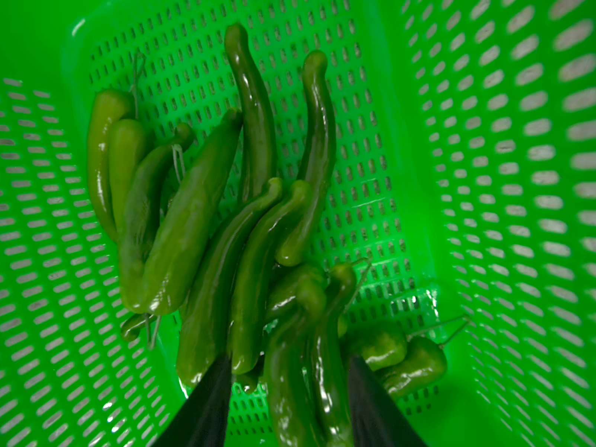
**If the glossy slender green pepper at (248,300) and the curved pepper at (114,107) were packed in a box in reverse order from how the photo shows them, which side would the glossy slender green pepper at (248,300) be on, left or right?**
left

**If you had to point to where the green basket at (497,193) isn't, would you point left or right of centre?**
left

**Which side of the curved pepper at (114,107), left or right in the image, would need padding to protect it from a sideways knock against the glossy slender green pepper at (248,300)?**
right

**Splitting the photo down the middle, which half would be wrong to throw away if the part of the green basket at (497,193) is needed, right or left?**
right

